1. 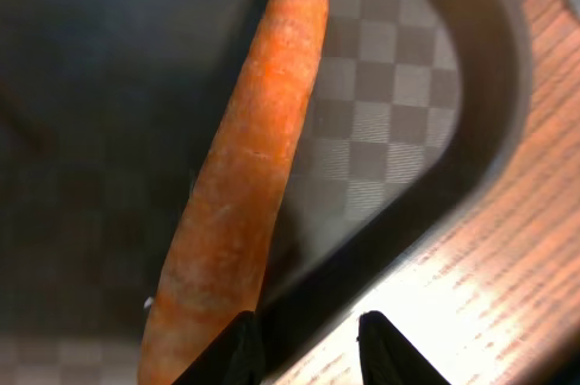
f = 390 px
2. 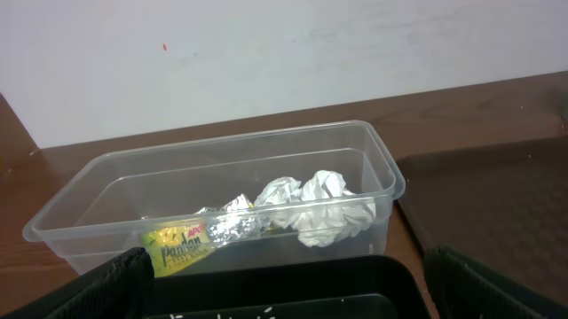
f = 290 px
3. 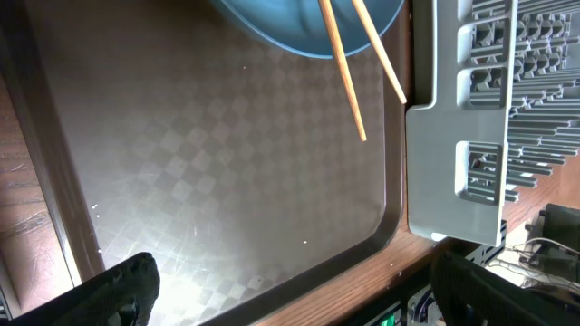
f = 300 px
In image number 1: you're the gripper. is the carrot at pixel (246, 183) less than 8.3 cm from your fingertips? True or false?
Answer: True.
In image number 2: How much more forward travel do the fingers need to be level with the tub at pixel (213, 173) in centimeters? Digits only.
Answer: 23.4
